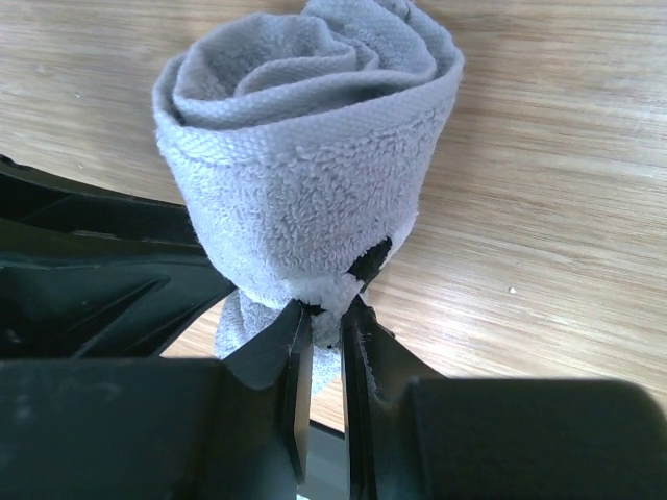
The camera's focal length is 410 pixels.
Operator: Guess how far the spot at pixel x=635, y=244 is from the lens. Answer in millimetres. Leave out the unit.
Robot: 124
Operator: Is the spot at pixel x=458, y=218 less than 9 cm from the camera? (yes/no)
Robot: no
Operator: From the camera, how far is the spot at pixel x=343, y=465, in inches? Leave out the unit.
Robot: 11.0
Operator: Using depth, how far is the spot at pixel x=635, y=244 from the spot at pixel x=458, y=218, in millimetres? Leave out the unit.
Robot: 54
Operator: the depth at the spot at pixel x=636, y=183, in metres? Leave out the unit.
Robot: 0.115
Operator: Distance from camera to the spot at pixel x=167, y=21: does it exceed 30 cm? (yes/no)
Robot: no
